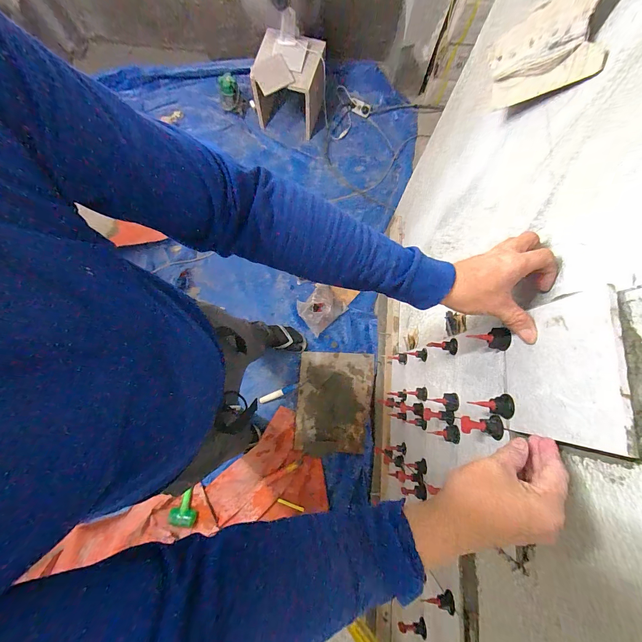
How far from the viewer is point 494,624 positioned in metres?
0.407

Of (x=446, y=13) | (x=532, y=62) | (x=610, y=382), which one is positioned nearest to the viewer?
(x=610, y=382)

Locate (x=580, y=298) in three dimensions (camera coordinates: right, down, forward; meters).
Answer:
(0.266, -0.023, 0.305)

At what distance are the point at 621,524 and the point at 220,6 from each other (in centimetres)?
204.4

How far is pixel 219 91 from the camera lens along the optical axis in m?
1.579

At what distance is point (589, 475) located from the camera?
0.293 metres

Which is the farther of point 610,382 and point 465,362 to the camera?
point 465,362

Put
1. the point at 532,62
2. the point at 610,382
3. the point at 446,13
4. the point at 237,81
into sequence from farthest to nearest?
the point at 237,81 > the point at 446,13 > the point at 532,62 > the point at 610,382

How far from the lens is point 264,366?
4.460 feet

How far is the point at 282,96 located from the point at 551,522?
70.86 inches

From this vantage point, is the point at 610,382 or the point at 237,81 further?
the point at 237,81

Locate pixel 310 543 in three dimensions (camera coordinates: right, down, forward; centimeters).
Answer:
(-1.0, 20.7, 27.6)

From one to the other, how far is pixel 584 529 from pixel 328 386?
109.9cm

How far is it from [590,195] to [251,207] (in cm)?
36.7

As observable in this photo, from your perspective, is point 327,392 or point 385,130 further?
point 385,130

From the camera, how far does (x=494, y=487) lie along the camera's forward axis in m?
0.265

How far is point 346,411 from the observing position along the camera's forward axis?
1337mm

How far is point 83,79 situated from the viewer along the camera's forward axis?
22.2 centimetres

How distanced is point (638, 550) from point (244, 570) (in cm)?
33.3

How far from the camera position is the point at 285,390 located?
1.349 meters

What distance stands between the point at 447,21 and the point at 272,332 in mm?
1565

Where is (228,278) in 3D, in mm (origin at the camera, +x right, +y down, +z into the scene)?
(-465, -211, 1491)

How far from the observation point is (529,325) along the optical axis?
351mm
